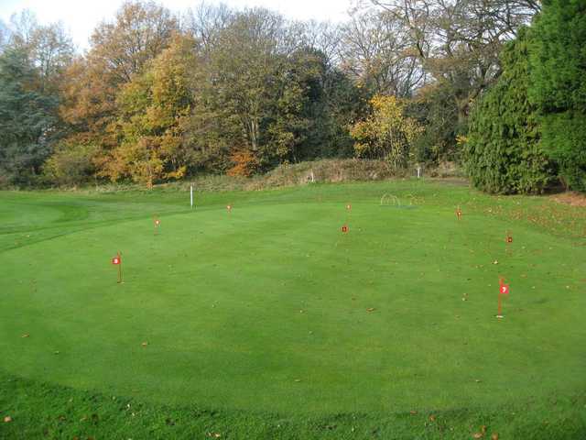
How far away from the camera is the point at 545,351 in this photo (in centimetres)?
537

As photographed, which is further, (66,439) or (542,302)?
(542,302)

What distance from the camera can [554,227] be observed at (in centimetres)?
1375

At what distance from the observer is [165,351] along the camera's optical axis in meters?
5.43

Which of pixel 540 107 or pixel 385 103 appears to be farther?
pixel 385 103

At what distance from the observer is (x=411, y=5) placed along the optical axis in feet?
105

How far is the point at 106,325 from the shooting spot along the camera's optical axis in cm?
622

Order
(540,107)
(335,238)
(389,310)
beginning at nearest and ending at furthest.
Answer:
(389,310) → (335,238) → (540,107)

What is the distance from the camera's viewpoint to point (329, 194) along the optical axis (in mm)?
23922

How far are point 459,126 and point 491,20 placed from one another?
582cm

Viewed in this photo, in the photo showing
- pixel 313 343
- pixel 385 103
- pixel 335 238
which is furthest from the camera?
pixel 385 103

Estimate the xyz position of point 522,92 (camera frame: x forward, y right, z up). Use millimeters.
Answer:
(19938, 8150, 4539)

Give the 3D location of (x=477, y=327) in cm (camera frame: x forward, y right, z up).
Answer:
(603, 198, -116)

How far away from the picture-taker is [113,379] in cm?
485

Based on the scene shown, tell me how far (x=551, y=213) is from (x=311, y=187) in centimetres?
1327

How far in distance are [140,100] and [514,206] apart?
2777cm

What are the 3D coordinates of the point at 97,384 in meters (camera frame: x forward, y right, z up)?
(4.78, -1.66, -1.40)

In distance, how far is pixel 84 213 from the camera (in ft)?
70.6

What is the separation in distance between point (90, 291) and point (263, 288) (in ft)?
7.81

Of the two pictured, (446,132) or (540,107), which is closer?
(540,107)

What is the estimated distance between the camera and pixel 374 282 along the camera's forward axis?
26.2 ft

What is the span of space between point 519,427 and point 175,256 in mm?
6985

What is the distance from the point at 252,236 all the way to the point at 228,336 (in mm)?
6046
